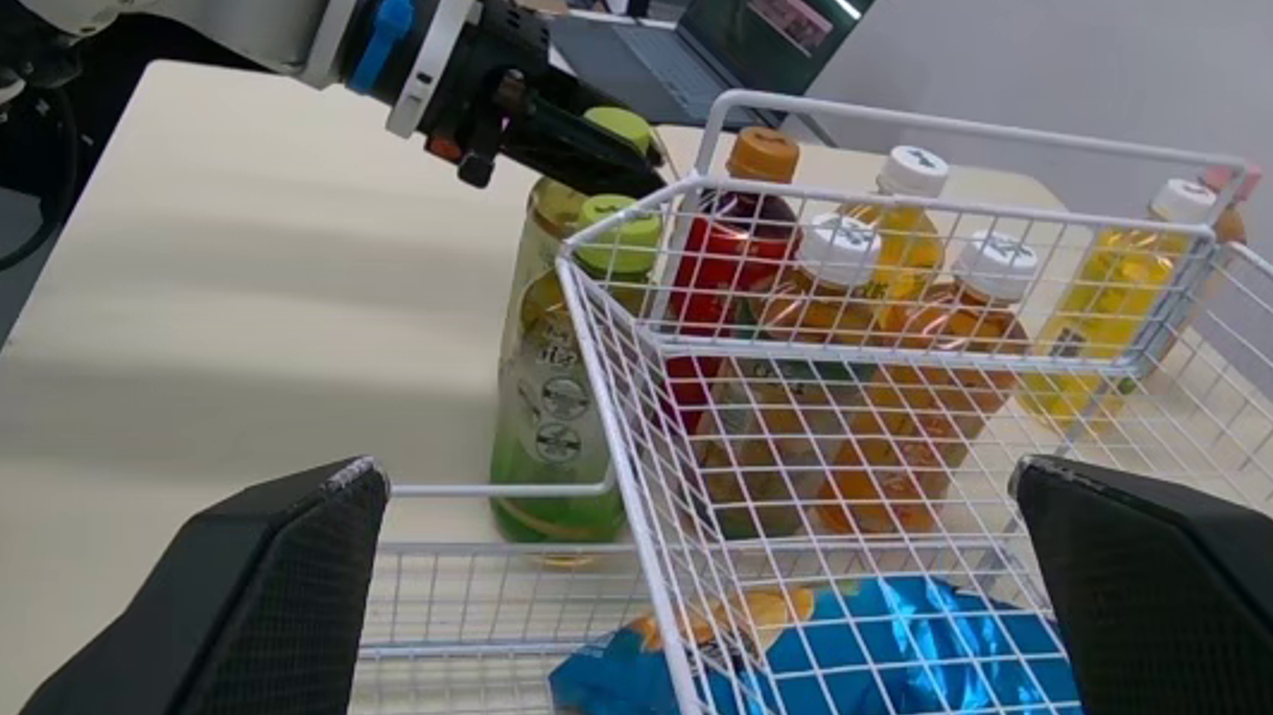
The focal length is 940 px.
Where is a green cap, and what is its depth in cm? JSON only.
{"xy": [628, 249], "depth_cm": 26.3}
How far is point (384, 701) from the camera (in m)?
0.32
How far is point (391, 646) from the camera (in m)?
0.34
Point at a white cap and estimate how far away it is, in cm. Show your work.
Position in the image: (996, 264)
Endpoints: (983, 292), (1010, 238)
Span in pixels = √((1010 - 983)² + (292 - 238)²) = 60 px
Real span ≈ 2.4 cm
Depth = focal length × real span / span in pixels = 940 × 2.4 / 60 = 37.6 cm
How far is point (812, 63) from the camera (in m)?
1.13
